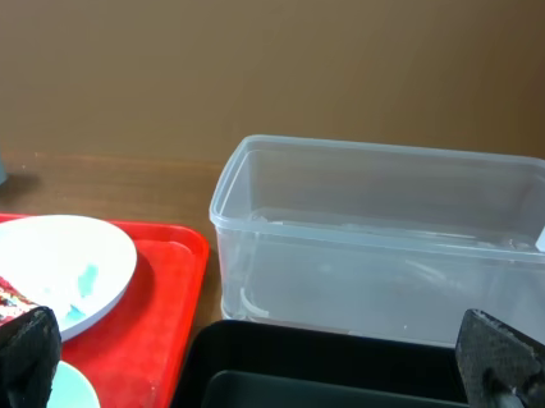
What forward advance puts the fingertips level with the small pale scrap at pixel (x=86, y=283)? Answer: 0.223 meters or so.
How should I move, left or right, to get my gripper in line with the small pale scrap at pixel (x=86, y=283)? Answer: Left.
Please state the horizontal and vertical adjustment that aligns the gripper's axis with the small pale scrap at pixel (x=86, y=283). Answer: You'd move 0.155 meters left and 0.169 meters down.
